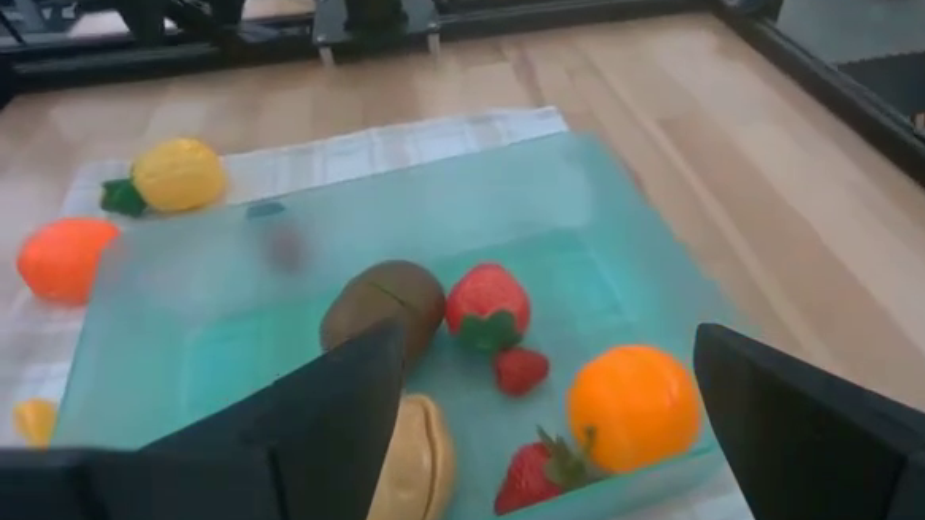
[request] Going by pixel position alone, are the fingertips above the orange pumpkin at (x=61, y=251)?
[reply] No.
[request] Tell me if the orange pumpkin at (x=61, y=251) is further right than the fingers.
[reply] No
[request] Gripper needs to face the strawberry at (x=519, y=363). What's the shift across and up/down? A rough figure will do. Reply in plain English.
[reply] That's 0.00 m left and 0.08 m down.
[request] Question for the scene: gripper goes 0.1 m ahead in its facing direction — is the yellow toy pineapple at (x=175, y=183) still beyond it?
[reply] Yes
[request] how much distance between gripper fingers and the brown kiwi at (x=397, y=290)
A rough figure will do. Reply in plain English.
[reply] 0.15 m from the fingertips.
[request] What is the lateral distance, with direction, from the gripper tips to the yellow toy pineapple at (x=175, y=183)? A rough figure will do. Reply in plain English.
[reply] Just about 0.22 m left.
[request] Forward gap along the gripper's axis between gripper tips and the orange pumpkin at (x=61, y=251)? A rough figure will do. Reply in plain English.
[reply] Around 0.18 m forward.
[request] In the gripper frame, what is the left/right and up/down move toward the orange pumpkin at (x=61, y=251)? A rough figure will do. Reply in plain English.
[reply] It's 0.26 m left and 0.04 m down.
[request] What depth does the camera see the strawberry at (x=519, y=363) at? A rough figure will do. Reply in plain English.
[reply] About 0.25 m from the camera.
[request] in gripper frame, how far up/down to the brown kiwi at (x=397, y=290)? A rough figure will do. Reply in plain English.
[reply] It's 0.04 m down.
